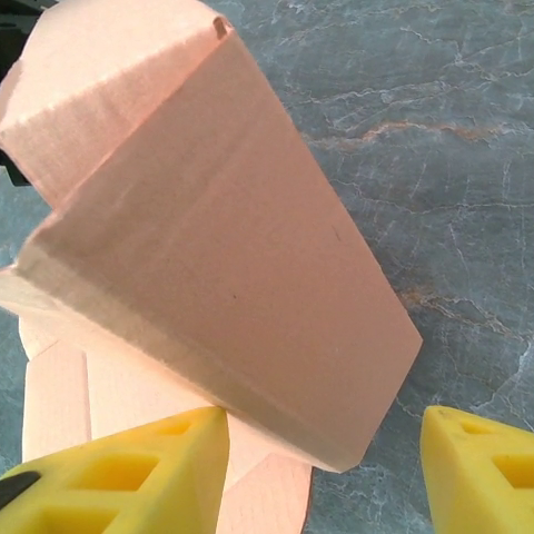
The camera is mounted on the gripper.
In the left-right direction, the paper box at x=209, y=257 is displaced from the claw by 2 cm left.
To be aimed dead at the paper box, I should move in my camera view up.
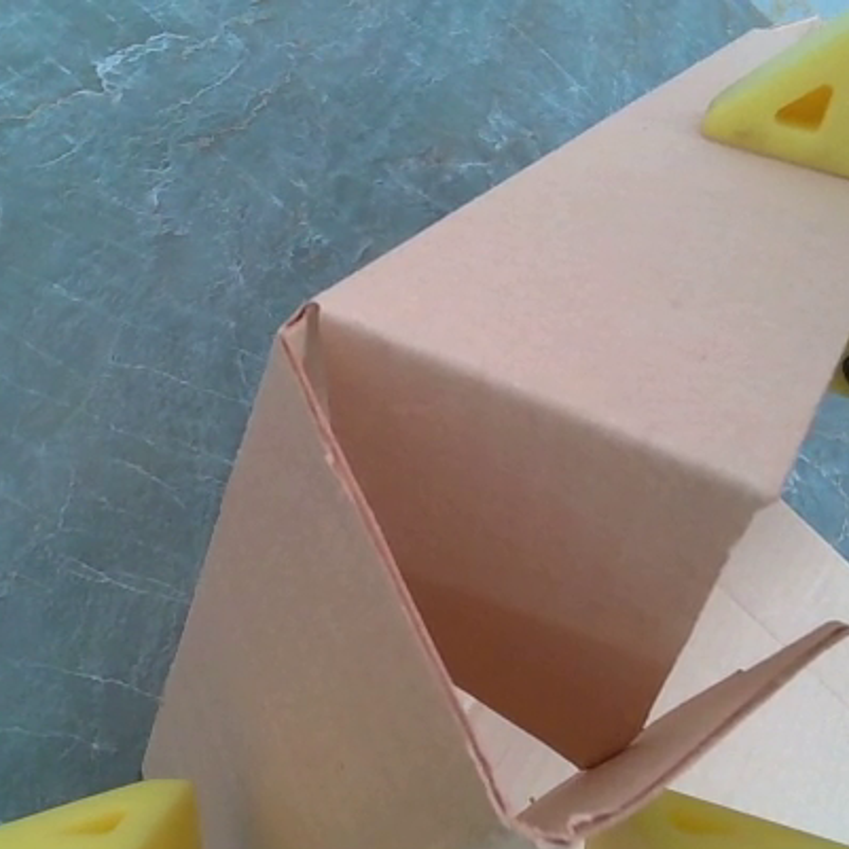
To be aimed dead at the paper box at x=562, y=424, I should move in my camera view up.
